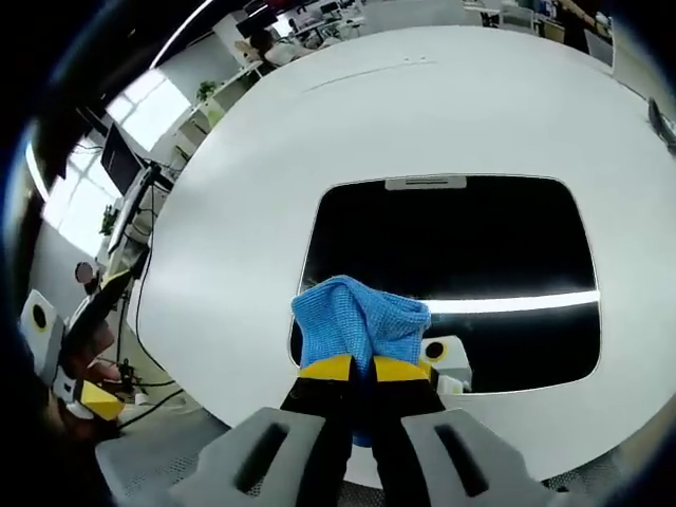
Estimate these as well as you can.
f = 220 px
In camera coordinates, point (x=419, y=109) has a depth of 22.2 centimeters.
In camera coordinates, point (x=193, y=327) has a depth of 20.7 centimeters.
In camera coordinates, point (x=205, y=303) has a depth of 21.4 centimeters.
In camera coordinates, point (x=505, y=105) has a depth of 18.3 centimeters.
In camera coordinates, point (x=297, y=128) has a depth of 29.4 centimeters.
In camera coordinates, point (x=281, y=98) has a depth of 39.9 centimeters.
